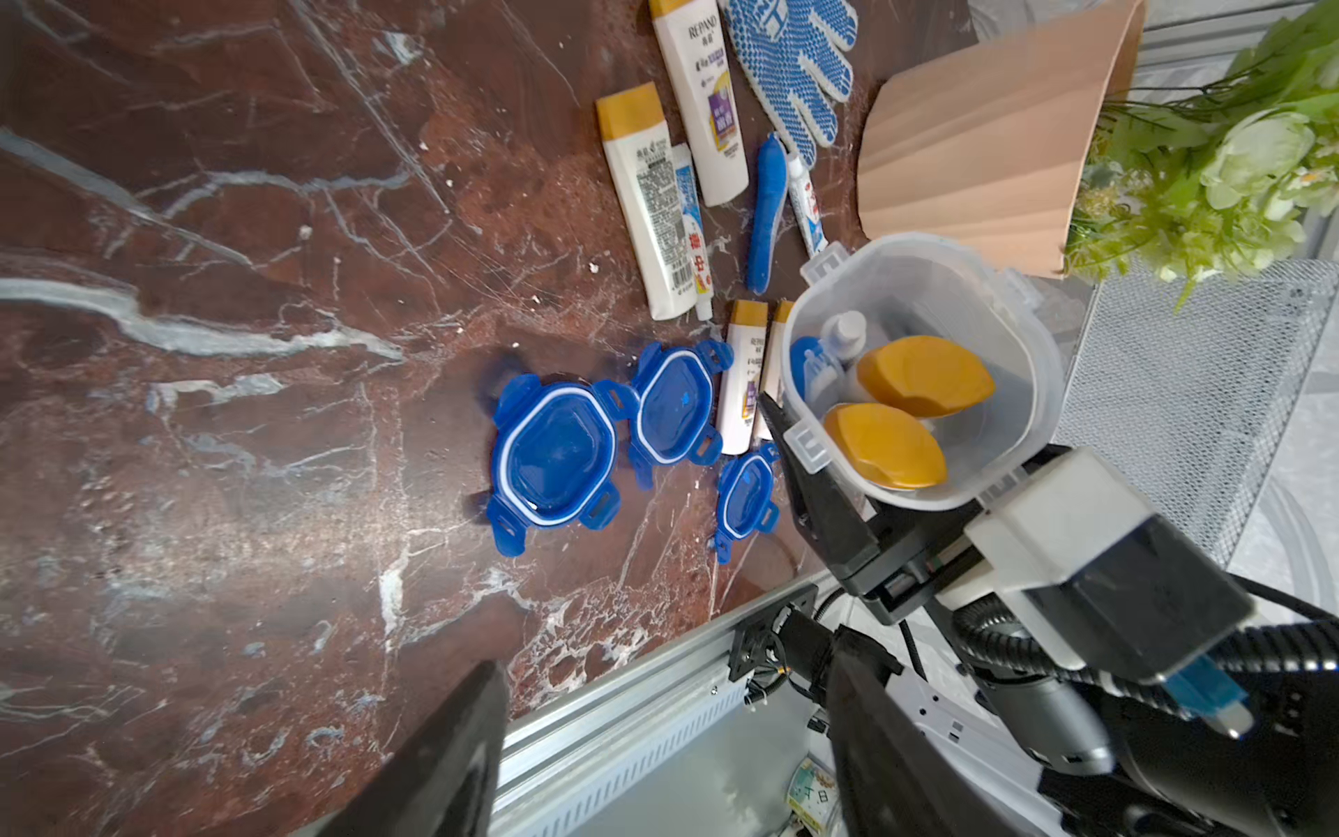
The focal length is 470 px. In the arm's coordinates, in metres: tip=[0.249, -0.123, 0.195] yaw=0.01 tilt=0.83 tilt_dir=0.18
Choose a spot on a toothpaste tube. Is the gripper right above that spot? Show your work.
Toothpaste tube: pixel (807, 207)
Spot straight below the gripper: (370, 437)
Gap right in the picture ≈ 0.349 m
Gap up in the picture ≈ 0.102 m
Picture right, in the arm's axes = (cos(yaw), sin(yaw)) = (cos(0.01), sin(0.01)) = (1.000, 0.010)
Picture up, in the arm's axes = (-sin(yaw), cos(yaw)) = (-0.010, 1.000)
Move = gap right × picture right + gap up × picture up = 0.349 × (1.000, 0.010) + 0.102 × (-0.010, 1.000) = (0.348, 0.105) m
Target = tip + move = (0.249, -0.123) + (0.348, 0.105) = (0.597, -0.018) m
Distance to move = √(0.348² + 0.105²) = 0.363 m
Lined up (within 0.02 m)? 0.363 ≥ 0.02, so no
